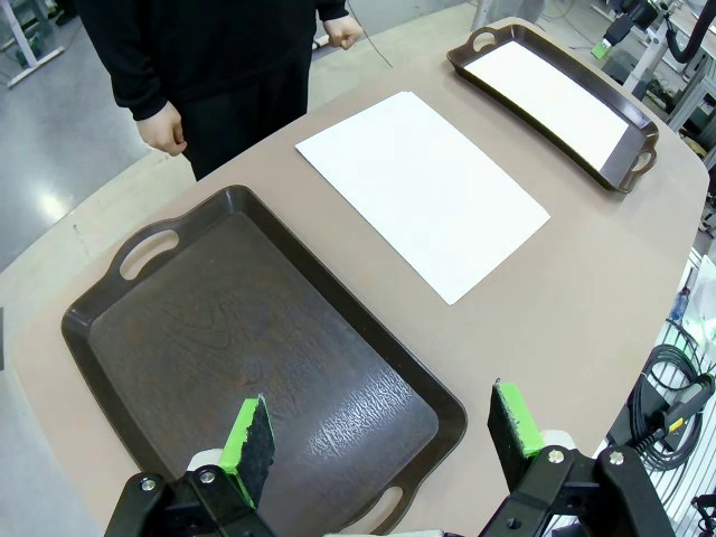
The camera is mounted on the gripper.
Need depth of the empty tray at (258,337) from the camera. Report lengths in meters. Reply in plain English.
From the viewpoint of this photo, the empty tray at (258,337) is 0.422 m away.
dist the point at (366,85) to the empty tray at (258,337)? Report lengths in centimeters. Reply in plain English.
The point at (366,85) and the empty tray at (258,337) are 43.2 cm apart.
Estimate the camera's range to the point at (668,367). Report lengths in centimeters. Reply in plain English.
The point at (668,367) appears at a camera distance of 59.3 cm.
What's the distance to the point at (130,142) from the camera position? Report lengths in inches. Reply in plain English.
Measured from the camera, the point at (130,142) is 63.2 in away.
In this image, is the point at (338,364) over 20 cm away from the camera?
yes
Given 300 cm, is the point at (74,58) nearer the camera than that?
yes
